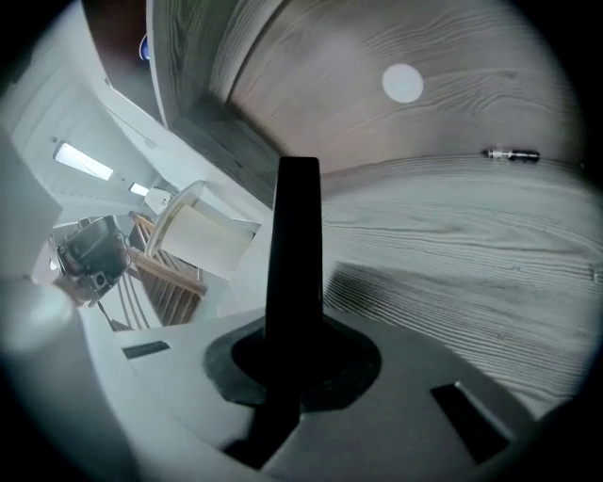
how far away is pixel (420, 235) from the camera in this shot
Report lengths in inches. About 5.0 in
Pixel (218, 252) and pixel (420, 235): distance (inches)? About 36.2 in
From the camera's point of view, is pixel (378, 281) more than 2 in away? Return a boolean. True
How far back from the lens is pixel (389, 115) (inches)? About 5.6 in
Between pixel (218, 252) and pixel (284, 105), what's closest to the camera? Pixel (284, 105)
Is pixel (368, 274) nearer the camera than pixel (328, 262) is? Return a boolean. True
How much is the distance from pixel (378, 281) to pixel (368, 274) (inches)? About 0.5 in
